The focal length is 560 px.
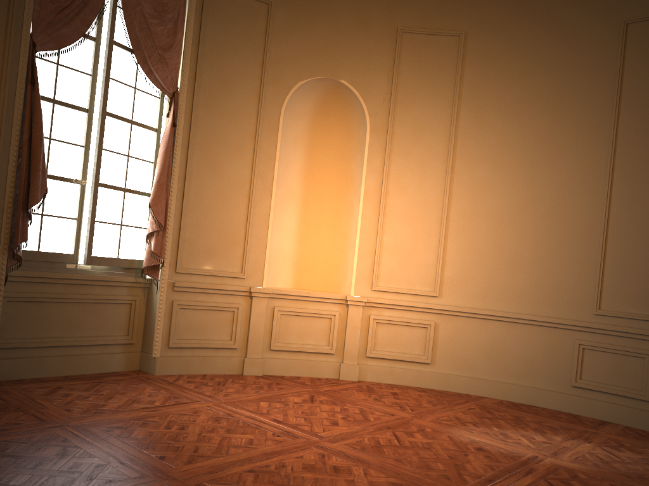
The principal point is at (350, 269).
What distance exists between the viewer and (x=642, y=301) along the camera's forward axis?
16.7 ft

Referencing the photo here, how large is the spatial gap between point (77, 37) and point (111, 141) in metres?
0.86

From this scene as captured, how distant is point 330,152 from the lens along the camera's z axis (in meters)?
6.34

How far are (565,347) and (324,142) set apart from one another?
335 cm

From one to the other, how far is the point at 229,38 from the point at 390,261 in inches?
108

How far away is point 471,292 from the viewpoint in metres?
5.86

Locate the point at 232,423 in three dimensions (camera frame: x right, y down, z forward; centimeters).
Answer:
(-82, 108, 393)

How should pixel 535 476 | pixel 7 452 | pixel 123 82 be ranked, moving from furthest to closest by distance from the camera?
pixel 123 82
pixel 535 476
pixel 7 452

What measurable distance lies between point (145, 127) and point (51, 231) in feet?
4.20

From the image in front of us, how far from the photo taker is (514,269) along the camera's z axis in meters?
5.72

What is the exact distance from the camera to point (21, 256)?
178 inches

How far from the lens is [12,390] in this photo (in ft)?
13.9

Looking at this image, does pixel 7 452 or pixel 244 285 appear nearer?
pixel 7 452

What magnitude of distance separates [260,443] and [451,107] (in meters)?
4.05

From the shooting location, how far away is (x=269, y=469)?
10.2 ft

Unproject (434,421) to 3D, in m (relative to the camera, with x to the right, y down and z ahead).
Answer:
(0.68, 1.24, 4.56)

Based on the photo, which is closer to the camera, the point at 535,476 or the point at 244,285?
the point at 535,476

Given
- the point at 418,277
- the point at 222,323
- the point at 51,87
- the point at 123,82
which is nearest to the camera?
the point at 51,87

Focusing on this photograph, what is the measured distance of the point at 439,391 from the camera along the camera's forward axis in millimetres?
5805

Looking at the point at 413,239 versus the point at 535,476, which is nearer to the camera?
the point at 535,476

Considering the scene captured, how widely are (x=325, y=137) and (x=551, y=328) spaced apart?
125 inches

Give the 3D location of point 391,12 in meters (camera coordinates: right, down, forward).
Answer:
(0.44, -2.73, 5.99)

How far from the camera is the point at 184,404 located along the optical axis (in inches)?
170
